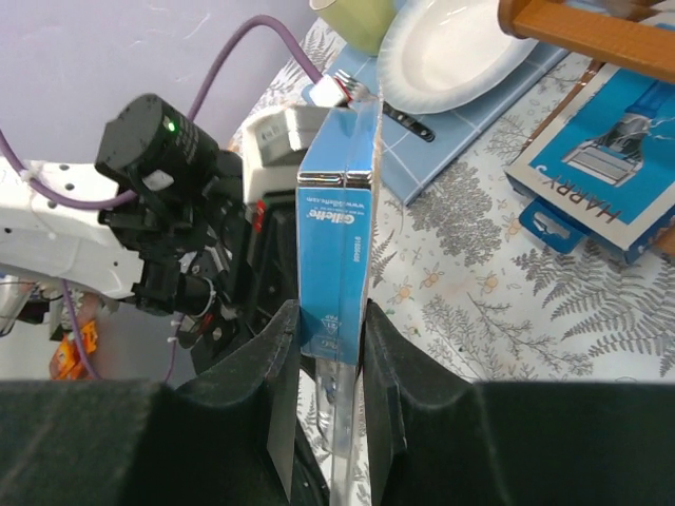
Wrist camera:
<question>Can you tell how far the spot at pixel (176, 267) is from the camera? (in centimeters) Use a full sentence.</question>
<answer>Along the camera's viewing axis, the spot at pixel (176, 267) is 60.7 centimetres out.</answer>
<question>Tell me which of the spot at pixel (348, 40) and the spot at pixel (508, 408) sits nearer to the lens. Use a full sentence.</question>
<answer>Of the spot at pixel (348, 40) and the spot at pixel (508, 408), nearest the camera position is the spot at pixel (508, 408).</answer>
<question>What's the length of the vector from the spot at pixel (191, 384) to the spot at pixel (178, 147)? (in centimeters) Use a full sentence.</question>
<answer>distance from the spot at pixel (191, 384) to the spot at pixel (178, 147) is roughly 22.4 centimetres</answer>
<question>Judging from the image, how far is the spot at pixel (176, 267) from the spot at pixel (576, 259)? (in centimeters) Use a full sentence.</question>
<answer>In the real scene, the spot at pixel (176, 267) and the spot at pixel (576, 259) are separated by 51.0 centimetres, point to point.</answer>
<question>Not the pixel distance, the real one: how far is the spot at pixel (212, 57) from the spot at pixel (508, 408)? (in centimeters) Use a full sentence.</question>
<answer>distance from the spot at pixel (212, 57) to the spot at pixel (508, 408) is roughly 82.0 centimetres</answer>
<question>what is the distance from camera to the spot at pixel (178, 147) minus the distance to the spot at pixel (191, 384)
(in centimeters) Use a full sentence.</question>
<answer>Seen from the camera, the spot at pixel (178, 147) lies further off than the spot at pixel (191, 384) by about 18.8 centimetres.</answer>
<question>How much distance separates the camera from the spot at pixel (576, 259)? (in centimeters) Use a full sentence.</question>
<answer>Measured from the camera, the spot at pixel (576, 259) is 34.6 centimetres away.</answer>
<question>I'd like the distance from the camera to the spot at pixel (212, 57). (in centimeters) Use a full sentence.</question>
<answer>The scene depth at the spot at pixel (212, 57) is 72.7 centimetres.</answer>
